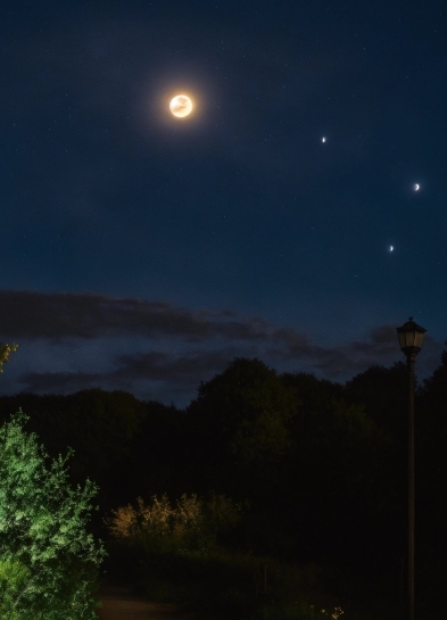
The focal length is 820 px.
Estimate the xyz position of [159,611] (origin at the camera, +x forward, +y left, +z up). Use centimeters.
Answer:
(2040, 159, -755)

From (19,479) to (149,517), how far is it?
2512 centimetres

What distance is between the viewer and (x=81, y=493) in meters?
10.9

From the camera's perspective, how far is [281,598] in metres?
16.0

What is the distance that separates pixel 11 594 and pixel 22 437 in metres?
2.12

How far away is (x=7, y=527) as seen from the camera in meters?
9.31

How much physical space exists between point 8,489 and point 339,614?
20.7 ft

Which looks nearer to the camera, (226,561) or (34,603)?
(34,603)

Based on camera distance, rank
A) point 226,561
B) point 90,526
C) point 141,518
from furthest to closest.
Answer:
point 90,526 > point 141,518 > point 226,561

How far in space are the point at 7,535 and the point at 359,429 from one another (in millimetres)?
30514

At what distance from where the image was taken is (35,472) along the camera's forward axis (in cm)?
975

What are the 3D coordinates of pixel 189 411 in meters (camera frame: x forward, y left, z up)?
(50.12, 2.08, -6.19)

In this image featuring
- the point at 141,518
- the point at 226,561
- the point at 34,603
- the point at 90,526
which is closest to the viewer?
the point at 34,603

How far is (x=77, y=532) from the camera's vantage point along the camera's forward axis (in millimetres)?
10738

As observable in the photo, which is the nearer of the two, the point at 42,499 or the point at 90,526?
the point at 42,499

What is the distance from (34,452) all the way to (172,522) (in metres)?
24.8

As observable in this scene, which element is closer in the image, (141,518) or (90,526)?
(141,518)

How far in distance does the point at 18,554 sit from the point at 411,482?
558 centimetres

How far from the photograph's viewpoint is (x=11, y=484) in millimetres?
9419

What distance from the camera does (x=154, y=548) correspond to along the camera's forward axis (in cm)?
2991

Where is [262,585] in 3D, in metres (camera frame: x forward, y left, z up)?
(17.89, -0.85, -6.05)

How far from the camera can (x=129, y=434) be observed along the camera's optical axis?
62.9m

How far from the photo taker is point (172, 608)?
21.2 metres
